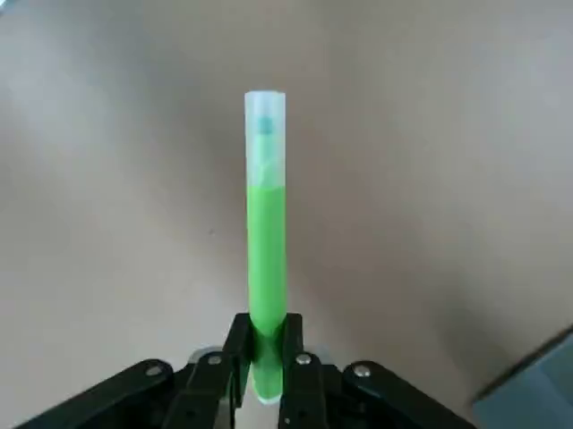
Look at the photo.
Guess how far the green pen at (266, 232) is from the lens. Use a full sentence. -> Along the camera's viewing axis, the green pen at (266, 232) is 13.5 centimeters out.
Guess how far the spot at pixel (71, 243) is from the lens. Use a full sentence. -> Along the camera's viewing axis, the spot at pixel (71, 243) is 36.0 centimeters out.
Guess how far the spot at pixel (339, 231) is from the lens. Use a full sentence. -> Along the camera's viewing axis, the spot at pixel (339, 231) is 35.0 centimeters out.
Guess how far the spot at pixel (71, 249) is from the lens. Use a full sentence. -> Along the camera's viewing axis, the spot at pixel (71, 249) is 36.0 centimeters out.
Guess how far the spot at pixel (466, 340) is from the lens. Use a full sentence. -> Along the camera's viewing axis, the spot at pixel (466, 340) is 35.7 centimeters out.
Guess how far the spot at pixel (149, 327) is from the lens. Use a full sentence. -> Along the camera's viewing axis, the spot at pixel (149, 327) is 36.7 centimeters out.
